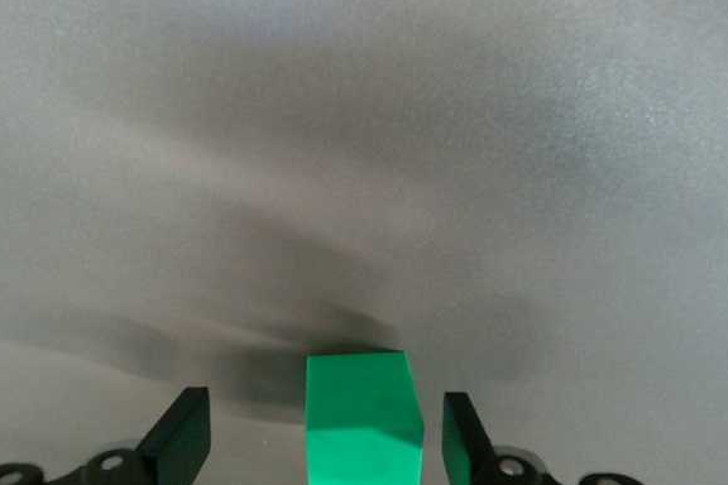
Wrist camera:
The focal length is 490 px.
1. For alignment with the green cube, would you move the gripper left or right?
right
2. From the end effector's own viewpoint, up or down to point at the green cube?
up
